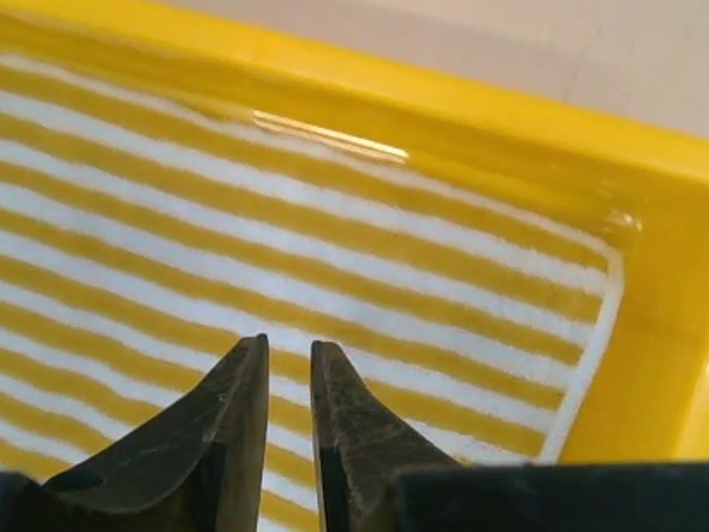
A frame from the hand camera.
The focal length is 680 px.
Point (375, 531) — depth? Measure in inches.
~1.7 in.

How far away does point (237, 52) sit from the point where this was shot? Measure in inches.
~6.6 in.

Give me the direct distance from point (375, 531) to point (678, 512). Measure in inches.
~0.7 in.

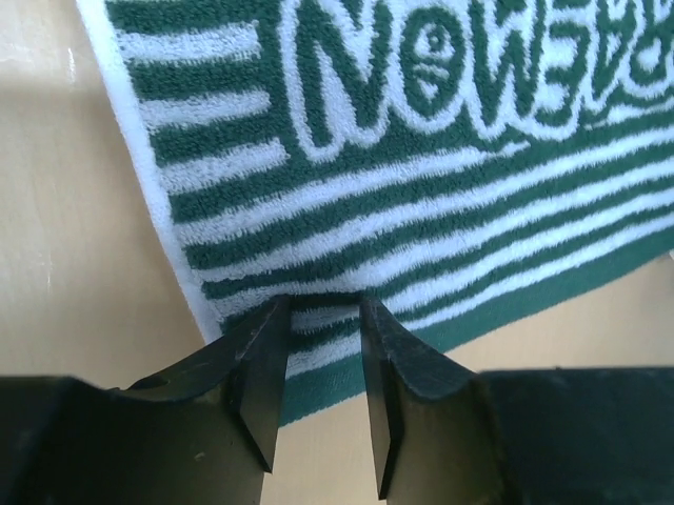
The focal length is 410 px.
Point (18, 37) — depth? Measure in inches.
~4.1 in.

How far away does point (62, 152) sit from the point where this was shot? Measure in inches.
~4.4 in.

Give me the direct distance from point (18, 37) to point (67, 17). Measure in inches.
~0.5 in.

